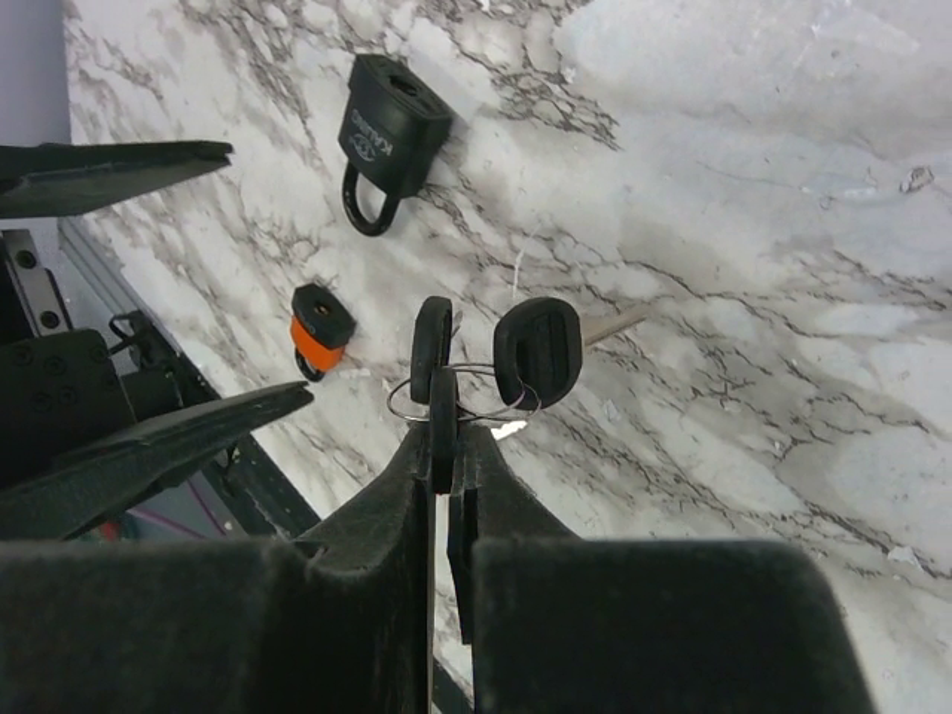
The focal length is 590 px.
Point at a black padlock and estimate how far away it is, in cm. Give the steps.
Location: (394, 127)
Endpoints: (376, 235), (406, 67)
Span in the image = sqrt((406 - 376)**2 + (235 - 67)**2) = 171 px
True span ~ 8.6 cm
Distance from the camera = focal length * true span / span in the image = 590 * 8.6 / 171 = 29.7 cm
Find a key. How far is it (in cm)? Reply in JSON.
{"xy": [540, 338], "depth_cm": 14.0}
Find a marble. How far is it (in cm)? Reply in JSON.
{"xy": [725, 167], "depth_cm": 21.3}
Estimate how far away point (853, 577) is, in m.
0.23
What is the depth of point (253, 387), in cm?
49.7
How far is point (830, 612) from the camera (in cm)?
3.2
